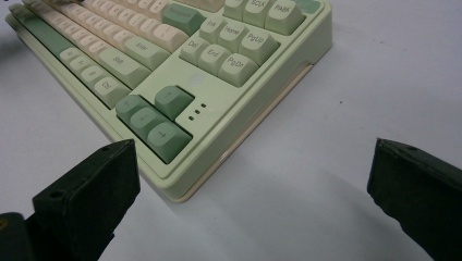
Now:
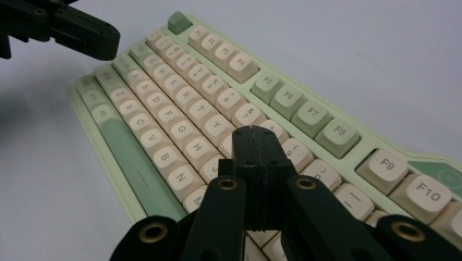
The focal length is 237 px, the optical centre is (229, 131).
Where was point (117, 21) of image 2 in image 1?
out of view
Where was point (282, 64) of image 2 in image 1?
out of view
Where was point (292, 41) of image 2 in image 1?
out of view
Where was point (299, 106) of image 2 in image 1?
out of view
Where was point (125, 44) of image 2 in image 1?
out of view
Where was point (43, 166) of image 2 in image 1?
out of view
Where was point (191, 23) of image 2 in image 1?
out of view
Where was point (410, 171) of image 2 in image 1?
out of view
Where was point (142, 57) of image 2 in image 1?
out of view
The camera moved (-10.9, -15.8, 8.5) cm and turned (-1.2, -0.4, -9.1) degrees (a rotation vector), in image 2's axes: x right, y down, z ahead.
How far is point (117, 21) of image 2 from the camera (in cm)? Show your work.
In image 1: out of view, so can't triangulate
Depth by eye ≈ 31.3 cm
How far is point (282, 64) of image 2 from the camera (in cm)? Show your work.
In image 1: out of view, so can't triangulate
Depth by eye ≈ 22.1 cm
